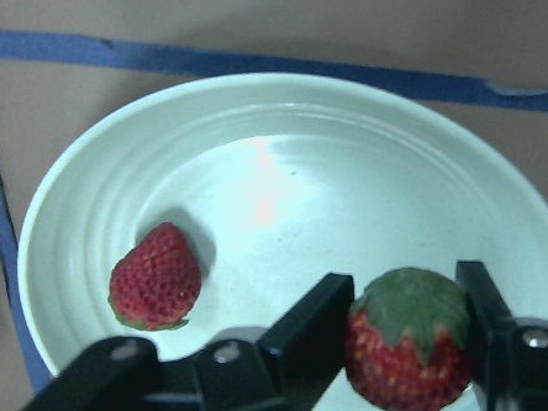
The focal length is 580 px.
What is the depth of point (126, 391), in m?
0.10
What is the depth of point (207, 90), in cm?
16.2
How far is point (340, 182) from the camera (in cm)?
19.6
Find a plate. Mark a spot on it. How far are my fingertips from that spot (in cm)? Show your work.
Where the fingertips would meet: at (400, 293), depth ≈ 15.9 cm
Plate: at (295, 179), depth ≈ 19.7 cm
Ahead = object depth − fingertip depth = 19.7 − 15.9 = 3.8 cm
Right of the fingertips ≈ -3.3 cm
Down from the fingertips ≈ -3.0 cm
Straight-line distance = √(ahead² + right² + down²) = √(3.8² + (-3.3)² + (-3.0)²) = 5.9 cm
